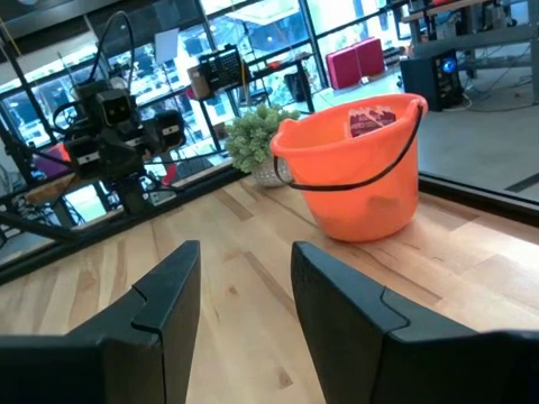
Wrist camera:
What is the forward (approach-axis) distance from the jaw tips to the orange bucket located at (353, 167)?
23.9 centimeters
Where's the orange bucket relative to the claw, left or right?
right
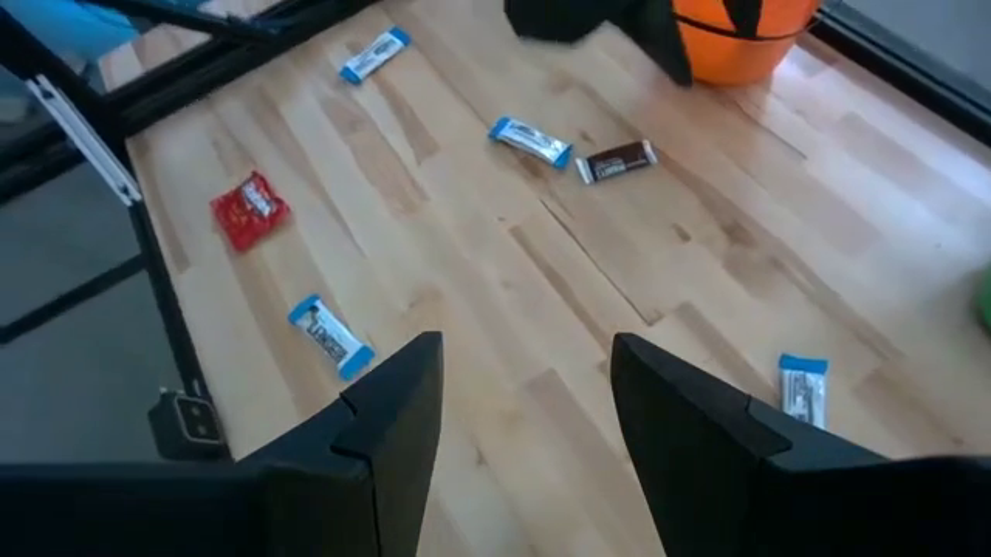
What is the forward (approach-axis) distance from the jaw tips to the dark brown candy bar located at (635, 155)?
42.1 centimeters
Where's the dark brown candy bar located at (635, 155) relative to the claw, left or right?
right
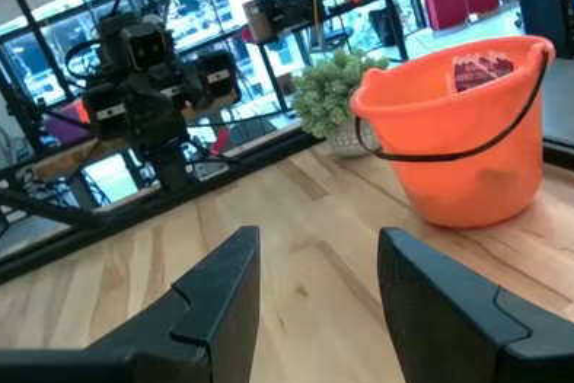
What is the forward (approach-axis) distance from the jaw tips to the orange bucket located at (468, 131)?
23.7 centimeters
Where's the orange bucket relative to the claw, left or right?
right
